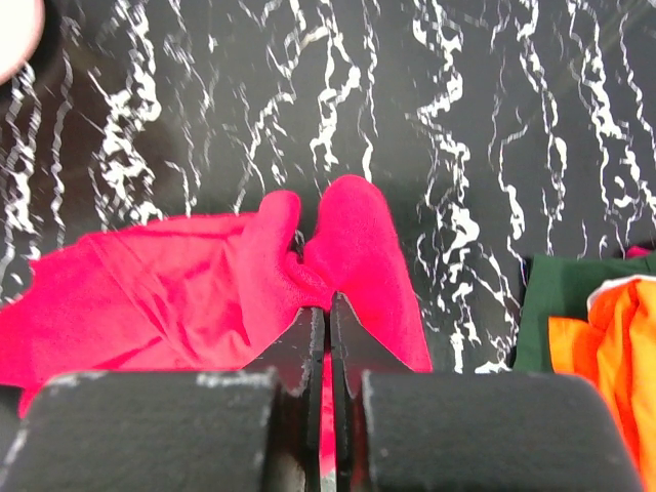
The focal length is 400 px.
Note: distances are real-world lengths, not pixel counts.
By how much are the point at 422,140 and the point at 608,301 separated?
21.9cm

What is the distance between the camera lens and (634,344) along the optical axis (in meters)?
0.279

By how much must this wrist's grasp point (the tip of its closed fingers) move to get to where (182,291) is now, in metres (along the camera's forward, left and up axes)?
(0.215, 0.134, -0.018)

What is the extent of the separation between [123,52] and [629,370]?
0.555 meters

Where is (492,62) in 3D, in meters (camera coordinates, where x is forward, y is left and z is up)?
(0.423, -0.171, 0.200)

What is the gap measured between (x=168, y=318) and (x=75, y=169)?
19.4cm

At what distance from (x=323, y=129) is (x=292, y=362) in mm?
361

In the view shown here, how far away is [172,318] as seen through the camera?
358mm

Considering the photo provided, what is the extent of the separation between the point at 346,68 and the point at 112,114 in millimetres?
253

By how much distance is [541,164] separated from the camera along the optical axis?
0.402m

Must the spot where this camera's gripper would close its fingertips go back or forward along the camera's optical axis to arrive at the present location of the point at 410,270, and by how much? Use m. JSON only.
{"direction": "forward", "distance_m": 0.237}

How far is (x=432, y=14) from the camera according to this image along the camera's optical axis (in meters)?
0.434

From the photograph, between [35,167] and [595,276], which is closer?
[595,276]

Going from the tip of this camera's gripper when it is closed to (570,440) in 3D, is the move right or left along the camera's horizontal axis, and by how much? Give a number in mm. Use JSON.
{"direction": "right", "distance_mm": 20}

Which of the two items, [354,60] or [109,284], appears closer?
[109,284]

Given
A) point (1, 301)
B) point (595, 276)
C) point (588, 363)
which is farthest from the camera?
point (1, 301)

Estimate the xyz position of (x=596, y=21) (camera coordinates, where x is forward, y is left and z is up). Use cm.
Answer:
(42.9, -28.5, 24.8)

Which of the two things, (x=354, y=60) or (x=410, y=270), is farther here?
(x=354, y=60)

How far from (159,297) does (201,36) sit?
11.26 inches

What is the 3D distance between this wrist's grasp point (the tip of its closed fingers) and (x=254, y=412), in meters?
0.116

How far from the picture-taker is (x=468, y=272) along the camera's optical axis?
1.263ft

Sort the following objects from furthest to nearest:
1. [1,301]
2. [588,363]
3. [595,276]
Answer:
1. [1,301]
2. [595,276]
3. [588,363]

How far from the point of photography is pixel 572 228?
39.0 centimetres

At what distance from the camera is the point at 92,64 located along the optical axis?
16.96 inches

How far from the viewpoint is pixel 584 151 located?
40.4 cm

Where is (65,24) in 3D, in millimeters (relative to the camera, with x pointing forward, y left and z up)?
(440, 296, 251)

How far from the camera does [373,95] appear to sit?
41.9 cm
